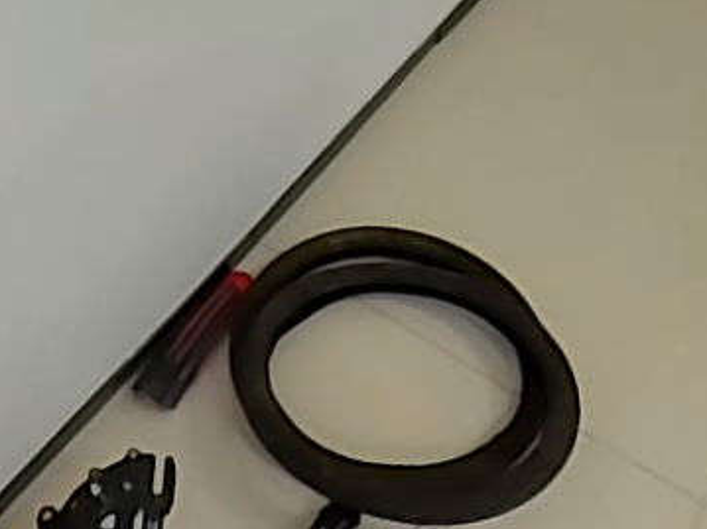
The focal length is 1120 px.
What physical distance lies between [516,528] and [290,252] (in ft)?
1.827

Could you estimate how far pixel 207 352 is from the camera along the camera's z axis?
168.8cm

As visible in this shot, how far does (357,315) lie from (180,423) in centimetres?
31.7

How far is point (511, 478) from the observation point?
1611mm

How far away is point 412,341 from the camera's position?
171.2 centimetres

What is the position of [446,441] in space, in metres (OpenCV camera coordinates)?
(0.130, 0.256, 1.625)

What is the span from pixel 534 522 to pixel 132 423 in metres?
0.586

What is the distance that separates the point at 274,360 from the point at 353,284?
21.8 centimetres

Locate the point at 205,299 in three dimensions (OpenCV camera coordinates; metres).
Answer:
(-0.231, 0.057, 1.743)

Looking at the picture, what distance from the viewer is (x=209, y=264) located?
5.823 feet

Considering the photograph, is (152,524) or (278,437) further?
(278,437)

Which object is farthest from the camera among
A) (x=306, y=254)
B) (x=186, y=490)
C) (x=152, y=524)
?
(x=306, y=254)

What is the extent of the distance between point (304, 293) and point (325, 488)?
0.335 meters

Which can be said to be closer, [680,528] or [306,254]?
[680,528]

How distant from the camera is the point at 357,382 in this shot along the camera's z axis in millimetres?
1646

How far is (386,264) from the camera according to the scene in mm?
1833

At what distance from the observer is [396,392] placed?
1.651m

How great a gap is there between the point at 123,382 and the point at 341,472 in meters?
0.344

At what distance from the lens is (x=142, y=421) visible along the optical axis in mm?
1602

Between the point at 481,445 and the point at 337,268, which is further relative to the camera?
the point at 337,268

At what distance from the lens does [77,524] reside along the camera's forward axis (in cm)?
131.6

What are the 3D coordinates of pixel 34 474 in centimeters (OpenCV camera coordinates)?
(-44.5, 29.7, 151.7)

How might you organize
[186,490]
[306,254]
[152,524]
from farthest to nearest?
[306,254] > [186,490] > [152,524]
